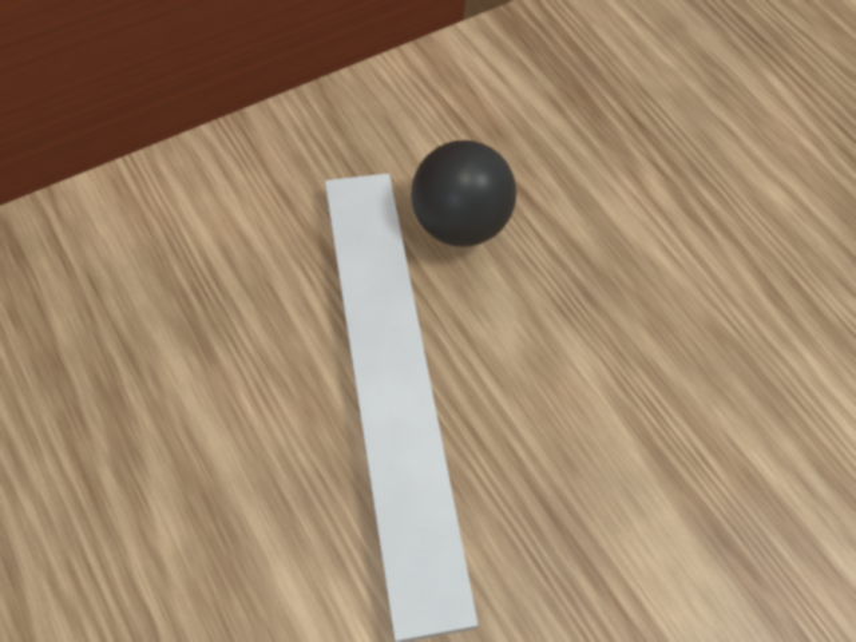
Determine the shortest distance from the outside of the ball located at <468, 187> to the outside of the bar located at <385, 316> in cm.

0.8

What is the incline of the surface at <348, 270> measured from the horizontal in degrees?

0

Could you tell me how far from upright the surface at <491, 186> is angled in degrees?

53

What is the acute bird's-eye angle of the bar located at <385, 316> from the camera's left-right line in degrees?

80

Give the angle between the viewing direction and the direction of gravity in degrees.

28

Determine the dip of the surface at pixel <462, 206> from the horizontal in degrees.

50

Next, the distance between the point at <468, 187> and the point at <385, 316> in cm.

5.9

